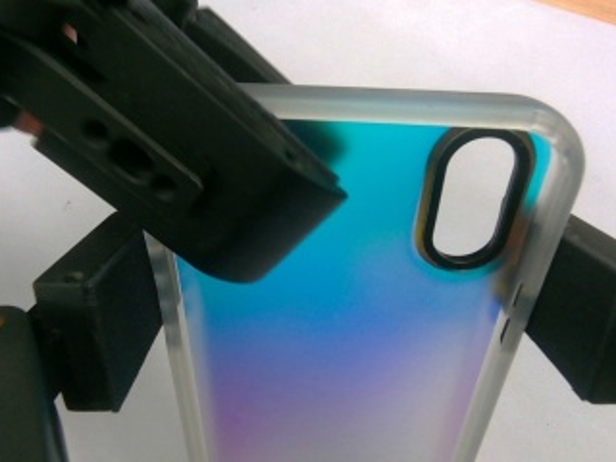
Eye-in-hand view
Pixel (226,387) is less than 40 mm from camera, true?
no

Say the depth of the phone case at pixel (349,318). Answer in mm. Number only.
84

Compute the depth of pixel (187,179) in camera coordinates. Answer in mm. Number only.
47

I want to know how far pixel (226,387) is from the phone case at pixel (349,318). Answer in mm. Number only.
31

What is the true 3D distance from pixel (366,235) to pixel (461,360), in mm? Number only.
34

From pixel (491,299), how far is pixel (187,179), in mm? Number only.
60

